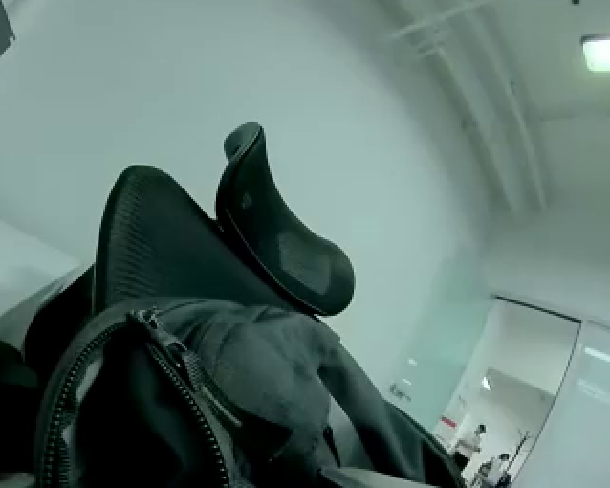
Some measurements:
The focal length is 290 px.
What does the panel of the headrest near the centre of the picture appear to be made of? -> It appears to be made of a dark mesh material.
What's nearer the camera in this picture, the surface at (270, 138) or the black office chair seen at (282, 234)? -> The black office chair seen at (282, 234).
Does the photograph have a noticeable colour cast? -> Yes, the photograph has a noticeable greenish tint.
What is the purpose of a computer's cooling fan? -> A cooling fan moves air through the computer to carry heat away from its components.
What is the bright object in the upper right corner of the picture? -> A ceiling light
